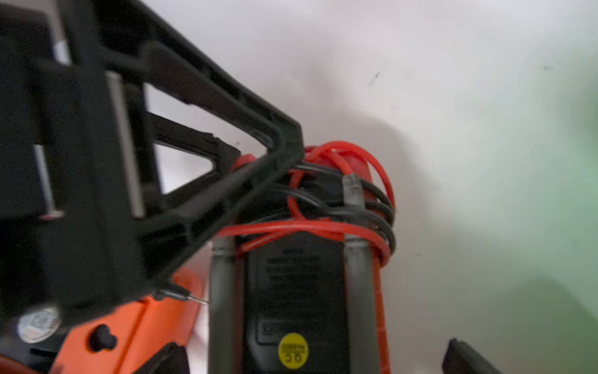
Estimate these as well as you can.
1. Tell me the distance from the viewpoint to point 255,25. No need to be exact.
around 0.24 m
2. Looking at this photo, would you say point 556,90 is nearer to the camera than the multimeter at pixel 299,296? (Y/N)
N
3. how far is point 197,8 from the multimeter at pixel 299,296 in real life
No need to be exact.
around 0.27 m
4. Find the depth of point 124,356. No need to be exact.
around 0.13 m
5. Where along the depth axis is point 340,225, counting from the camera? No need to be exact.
around 0.10 m
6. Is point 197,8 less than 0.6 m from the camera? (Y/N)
Y
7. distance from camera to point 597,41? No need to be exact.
around 0.18 m
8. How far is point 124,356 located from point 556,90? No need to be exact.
around 0.29 m
